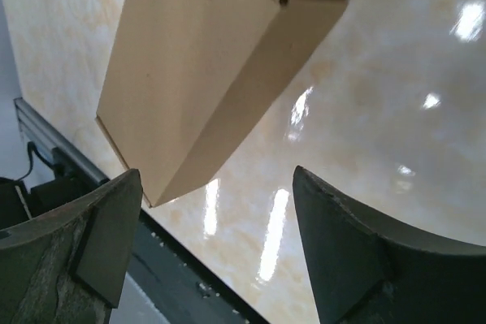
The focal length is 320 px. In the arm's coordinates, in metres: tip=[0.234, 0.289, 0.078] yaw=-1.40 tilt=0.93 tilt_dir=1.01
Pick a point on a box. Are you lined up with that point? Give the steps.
Box: at (227, 13)
Spot straight below the gripper: (292, 143)
Gap right in the image: about -0.002 m
Gap up in the image: about 0.071 m
Image right, in the arm's axes = (cos(yaw), sin(yaw)) = (cos(-1.40), sin(-1.40)) = (0.170, -0.985)
Image up, in the arm's axes = (-sin(yaw), cos(yaw)) = (0.985, 0.170)
Move = gap right * image right + gap up * image up = -0.002 * (0.170, -0.985) + 0.071 * (0.985, 0.170) = (0.070, 0.014) m
Target = tip + move = (0.234, 0.289) + (0.070, 0.014) = (0.304, 0.303) m
Distance to move = sqrt(0.070^2 + 0.014^2) = 0.071 m
Lined up (within 0.02 m)? 0.071 >= 0.02, so no
